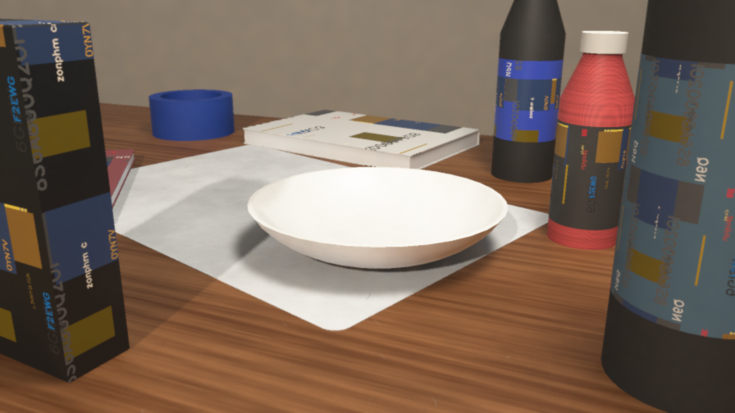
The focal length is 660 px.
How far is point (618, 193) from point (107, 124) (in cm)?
69.2

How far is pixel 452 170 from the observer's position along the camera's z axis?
673mm

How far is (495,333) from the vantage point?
35.3cm

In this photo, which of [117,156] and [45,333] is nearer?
[45,333]

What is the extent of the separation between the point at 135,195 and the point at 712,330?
47.5 centimetres

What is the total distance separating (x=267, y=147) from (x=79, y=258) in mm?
477

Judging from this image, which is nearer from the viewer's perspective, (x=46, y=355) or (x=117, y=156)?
(x=46, y=355)

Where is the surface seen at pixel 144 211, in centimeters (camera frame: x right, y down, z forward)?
(-18.4, 0.4, 54.3)

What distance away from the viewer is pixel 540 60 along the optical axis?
0.595m

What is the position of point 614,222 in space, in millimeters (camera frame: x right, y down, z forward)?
(175, 11, 466)

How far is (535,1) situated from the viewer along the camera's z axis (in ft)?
1.932

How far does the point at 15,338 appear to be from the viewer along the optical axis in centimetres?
31.8

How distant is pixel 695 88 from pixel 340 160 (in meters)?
0.484

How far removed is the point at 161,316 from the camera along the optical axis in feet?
1.212

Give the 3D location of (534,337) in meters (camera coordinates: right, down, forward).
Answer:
(0.089, 0.070, 0.349)

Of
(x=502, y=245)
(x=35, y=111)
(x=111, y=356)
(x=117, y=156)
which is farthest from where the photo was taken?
(x=117, y=156)

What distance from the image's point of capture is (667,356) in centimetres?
28.1

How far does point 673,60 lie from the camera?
0.836 feet

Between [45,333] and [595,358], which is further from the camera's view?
[595,358]

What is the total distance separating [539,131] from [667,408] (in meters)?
0.366

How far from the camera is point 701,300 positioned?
26.7 centimetres

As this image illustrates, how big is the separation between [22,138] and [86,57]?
44 mm

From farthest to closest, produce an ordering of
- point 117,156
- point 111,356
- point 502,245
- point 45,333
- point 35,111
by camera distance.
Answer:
point 117,156 → point 502,245 → point 111,356 → point 45,333 → point 35,111
